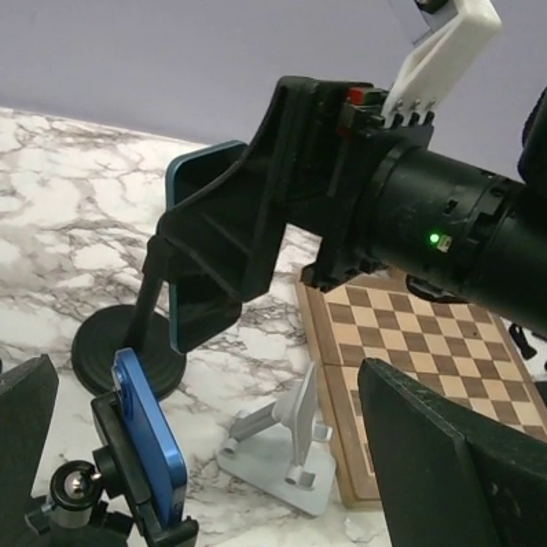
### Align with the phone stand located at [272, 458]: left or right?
right

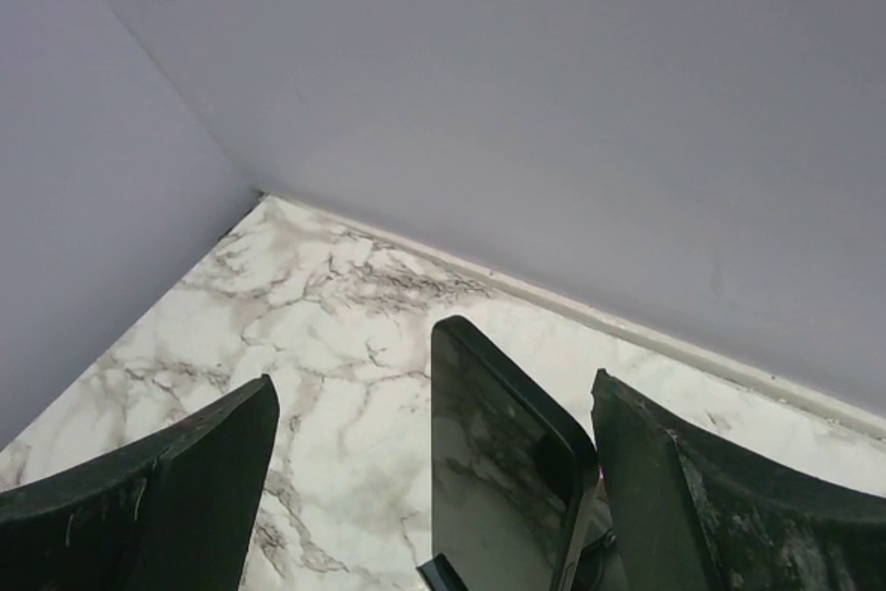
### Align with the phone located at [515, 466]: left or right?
right

